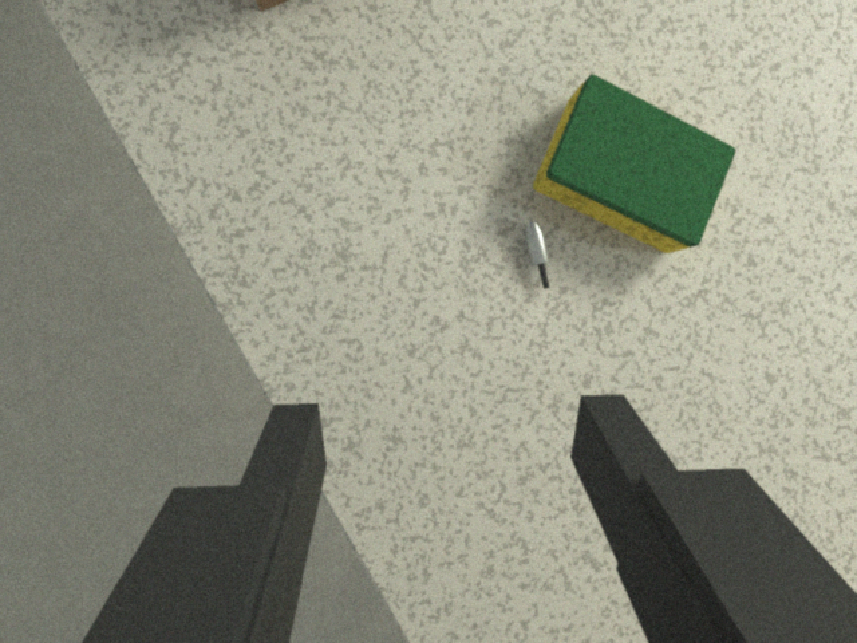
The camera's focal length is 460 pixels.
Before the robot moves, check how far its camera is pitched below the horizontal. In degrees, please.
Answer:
approx. 83°
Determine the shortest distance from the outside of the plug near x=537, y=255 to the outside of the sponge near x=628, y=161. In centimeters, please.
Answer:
approx. 1.7 cm
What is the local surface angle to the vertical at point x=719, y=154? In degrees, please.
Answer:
approx. 90°
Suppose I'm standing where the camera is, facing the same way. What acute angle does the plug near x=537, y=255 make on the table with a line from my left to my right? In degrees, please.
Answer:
approx. 76°
